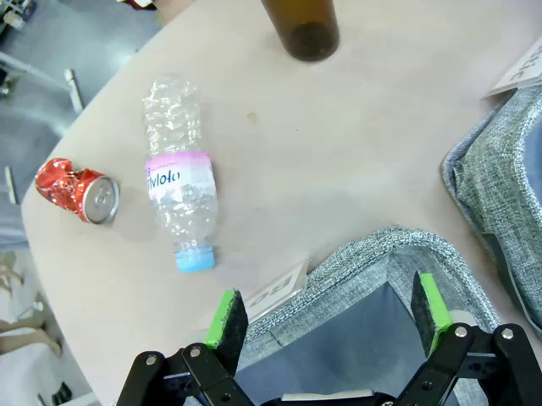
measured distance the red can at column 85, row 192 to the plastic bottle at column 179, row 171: 11.9 cm
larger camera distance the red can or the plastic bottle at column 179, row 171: the red can
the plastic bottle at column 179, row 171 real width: 5.5 cm
